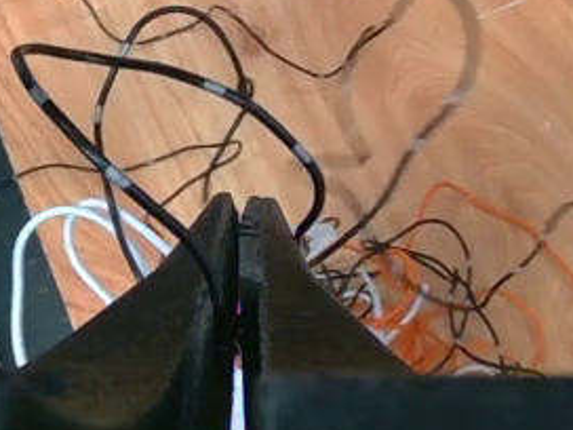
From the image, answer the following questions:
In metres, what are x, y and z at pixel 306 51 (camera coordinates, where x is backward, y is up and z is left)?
(-0.376, 0.069, -0.009)

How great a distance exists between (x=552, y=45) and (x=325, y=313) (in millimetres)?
295

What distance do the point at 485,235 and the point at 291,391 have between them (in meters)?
0.32

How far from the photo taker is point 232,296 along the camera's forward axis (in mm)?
104

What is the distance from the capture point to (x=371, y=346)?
0.09 meters

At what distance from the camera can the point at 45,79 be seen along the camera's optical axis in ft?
1.29

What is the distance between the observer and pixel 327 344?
86 mm

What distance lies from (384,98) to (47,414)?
333mm

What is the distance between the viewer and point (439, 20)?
37.0 cm

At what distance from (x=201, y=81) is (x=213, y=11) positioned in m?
0.04

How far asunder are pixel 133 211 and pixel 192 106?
50 mm

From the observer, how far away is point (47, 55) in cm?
39.6

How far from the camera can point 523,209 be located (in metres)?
0.34

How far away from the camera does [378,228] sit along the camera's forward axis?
0.35 metres

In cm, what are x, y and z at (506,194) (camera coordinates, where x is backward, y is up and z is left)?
(-34.5, 0.8, -8.4)

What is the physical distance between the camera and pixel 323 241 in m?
0.35

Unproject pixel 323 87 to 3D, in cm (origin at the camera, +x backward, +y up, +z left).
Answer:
(-37.1, 5.3, -1.5)
